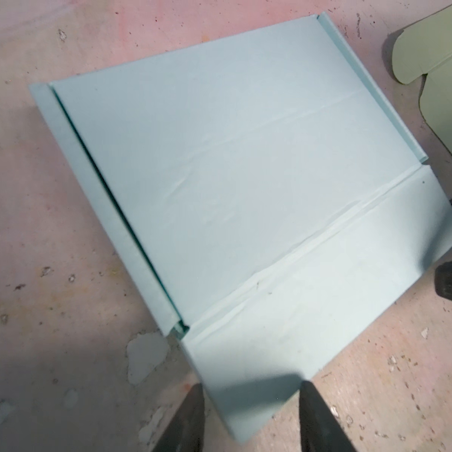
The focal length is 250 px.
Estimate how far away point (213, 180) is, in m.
0.103
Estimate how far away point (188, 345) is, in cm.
8.5
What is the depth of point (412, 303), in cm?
16.3
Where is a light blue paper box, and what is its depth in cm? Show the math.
Location: (243, 153)
Opposite edges: (184, 49), (349, 342)
Size in the image = sqrt((349 - 184)**2 + (342 - 49)**2) = 336 px
Physical size ~ 14.2 cm
Depth = focal length * physical size / size in the image = 250 * 14.2 / 336 = 10.6 cm
